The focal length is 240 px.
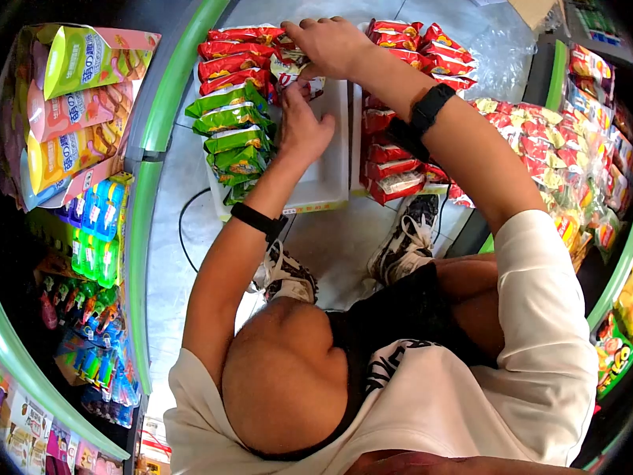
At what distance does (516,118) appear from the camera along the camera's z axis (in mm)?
369

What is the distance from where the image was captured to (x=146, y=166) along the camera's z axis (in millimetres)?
285

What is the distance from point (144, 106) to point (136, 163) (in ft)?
0.29

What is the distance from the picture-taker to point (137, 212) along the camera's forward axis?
31.7cm

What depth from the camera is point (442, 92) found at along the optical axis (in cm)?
19.9

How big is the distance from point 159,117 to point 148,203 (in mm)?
149

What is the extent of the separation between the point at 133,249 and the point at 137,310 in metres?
0.17

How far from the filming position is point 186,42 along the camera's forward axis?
20.8cm

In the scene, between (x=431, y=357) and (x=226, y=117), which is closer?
(x=431, y=357)

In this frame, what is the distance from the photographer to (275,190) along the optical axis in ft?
1.09

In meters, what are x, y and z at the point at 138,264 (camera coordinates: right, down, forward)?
(-0.342, 0.053, 0.375)

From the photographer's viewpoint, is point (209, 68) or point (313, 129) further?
point (313, 129)

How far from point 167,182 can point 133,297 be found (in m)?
0.26

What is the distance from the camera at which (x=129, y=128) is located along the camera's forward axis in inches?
9.44

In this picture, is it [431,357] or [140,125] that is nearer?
[431,357]

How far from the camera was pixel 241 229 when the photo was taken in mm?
310

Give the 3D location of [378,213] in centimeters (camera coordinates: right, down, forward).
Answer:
(15.5, -5.9, 59.7)

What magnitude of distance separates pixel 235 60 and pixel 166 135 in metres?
0.14

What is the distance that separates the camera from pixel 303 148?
33.4cm

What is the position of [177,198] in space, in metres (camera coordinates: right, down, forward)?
(-0.315, -0.088, 0.482)

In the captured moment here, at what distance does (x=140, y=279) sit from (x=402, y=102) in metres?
0.54
